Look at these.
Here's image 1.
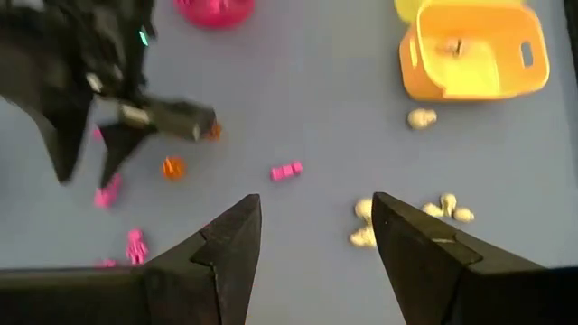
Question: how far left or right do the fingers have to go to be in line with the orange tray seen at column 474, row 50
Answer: Right: 24 cm.

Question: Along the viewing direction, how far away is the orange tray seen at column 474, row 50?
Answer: 38 cm.

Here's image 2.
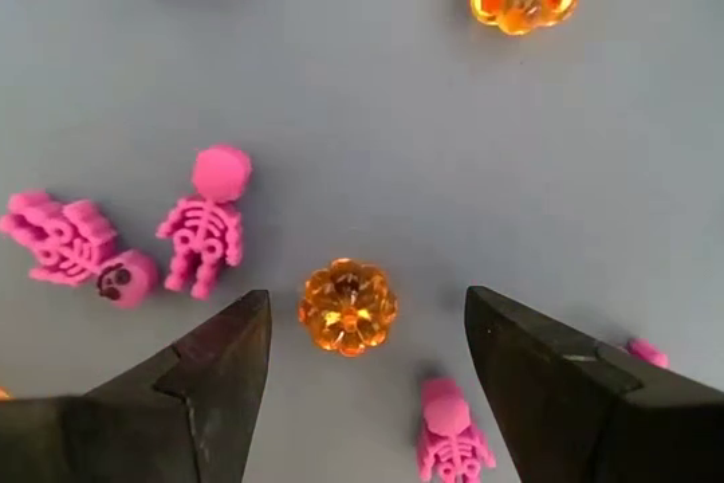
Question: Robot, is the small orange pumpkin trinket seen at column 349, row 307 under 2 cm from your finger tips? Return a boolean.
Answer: True

